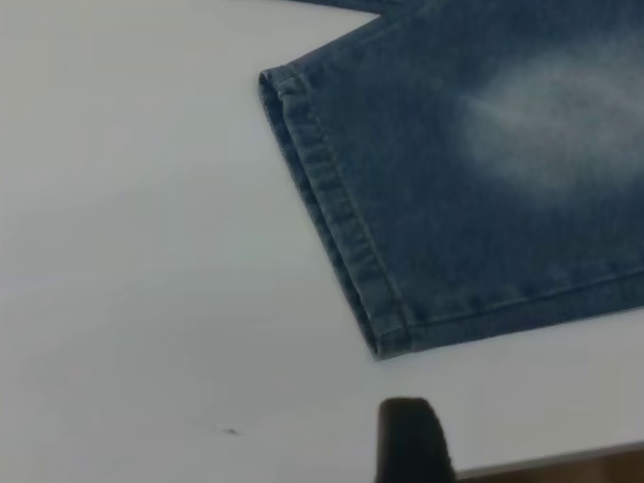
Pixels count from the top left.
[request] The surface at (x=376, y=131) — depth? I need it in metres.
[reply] It's 0.470 metres away.
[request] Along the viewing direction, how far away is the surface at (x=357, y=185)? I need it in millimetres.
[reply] Somewhere near 454 millimetres.
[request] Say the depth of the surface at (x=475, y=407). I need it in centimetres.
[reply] The surface at (x=475, y=407) sits about 39.8 centimetres away.
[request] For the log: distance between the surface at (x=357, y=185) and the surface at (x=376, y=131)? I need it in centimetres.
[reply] I'd say 3.6 centimetres.
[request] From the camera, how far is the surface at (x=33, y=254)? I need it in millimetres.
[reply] It's about 426 millimetres away.
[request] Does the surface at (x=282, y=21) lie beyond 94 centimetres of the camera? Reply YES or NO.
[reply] NO
